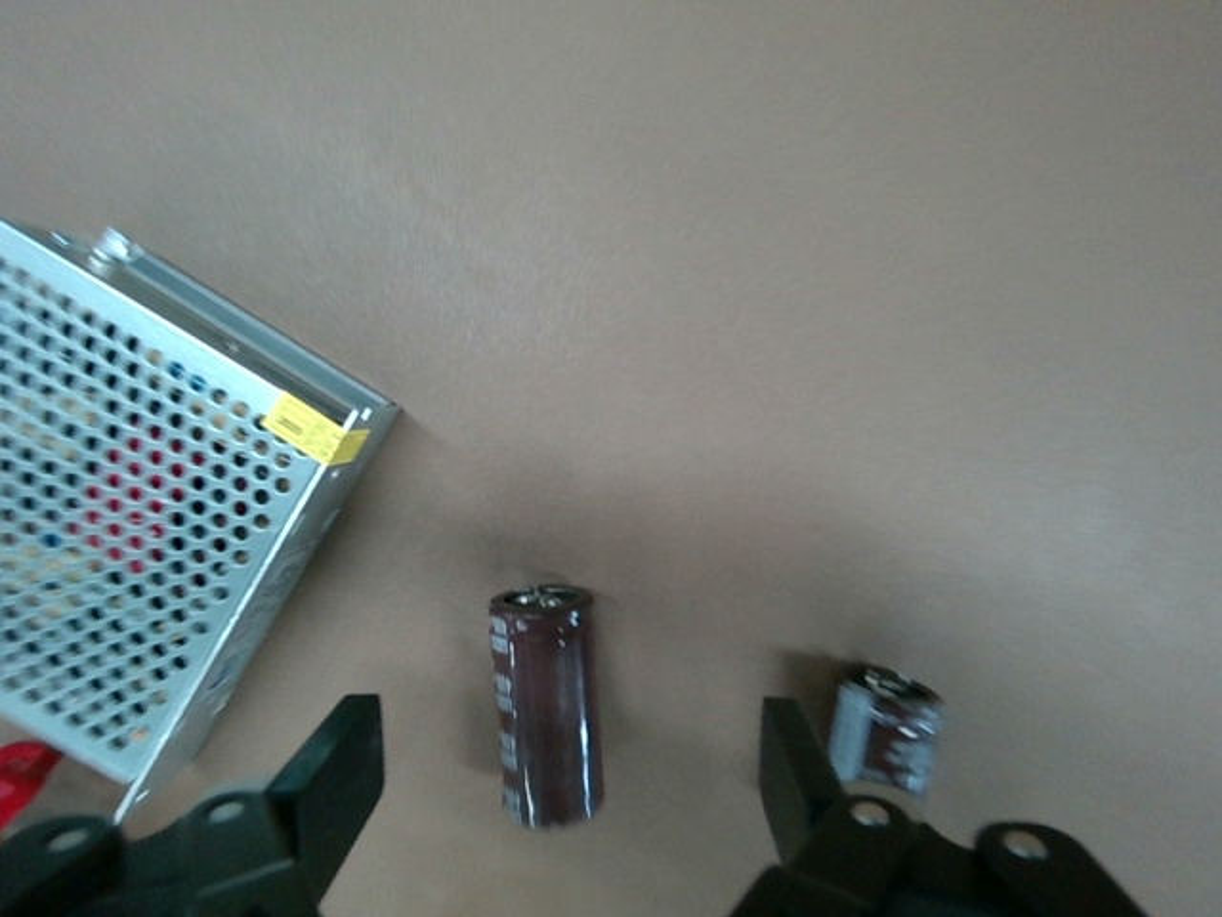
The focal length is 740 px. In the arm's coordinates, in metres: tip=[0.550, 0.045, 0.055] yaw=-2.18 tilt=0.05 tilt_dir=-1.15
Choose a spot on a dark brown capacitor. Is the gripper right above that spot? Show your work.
Dark brown capacitor: at (541, 629)
Going straight down, the gripper lands at: (576, 690)
Gap right in the picture ≈ -0.009 m
Gap up in the picture ≈ 0.018 m
Picture right, in the arm's axes = (cos(yaw), sin(yaw)) = (cos(-2.18), sin(-2.18)) = (-0.572, -0.820)
Picture up, in the arm's axes = (-sin(yaw), cos(yaw)) = (0.820, -0.572)
Move = gap right × picture right + gap up × picture up = -0.009 × (-0.572, -0.820) + 0.018 × (0.820, -0.572) = (0.020, -0.003) m
Goal = tip + move = (0.550, 0.045) + (0.020, -0.003) = (0.570, 0.042) m
Length of the move = √(0.020² + (-0.003)²) = 0.02022 m
Lined up (within 0.02 m)? 0.02022 ≥ 0.02, so no
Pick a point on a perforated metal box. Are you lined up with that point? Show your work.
Perforated metal box: at (184, 449)
Going straight down, the gripper lands at: (576, 690)
Gap right in the picture ≈ -0.096 m
Gap up in the picture ≈ 0.067 m
Picture right, in the arm's axes = (cos(yaw), sin(yaw)) = (cos(-2.18), sin(-2.18)) = (-0.572, -0.820)
Picture up, in the arm's axes = (-sin(yaw), cos(yaw)) = (0.820, -0.572)
Move = gap right × picture right + gap up × picture up = -0.096 × (-0.572, -0.820) + 0.067 × (0.820, -0.572) = (0.110, 0.040) m
Goal = tip + move = (0.550, 0.045) + (0.110, 0.040) = (0.660, 0.085) m
Length of the move = √(0.110² + 0.040²) = 0.117 m
Lined up (within 0.02 m)? 0.117 ≥ 0.02, so no
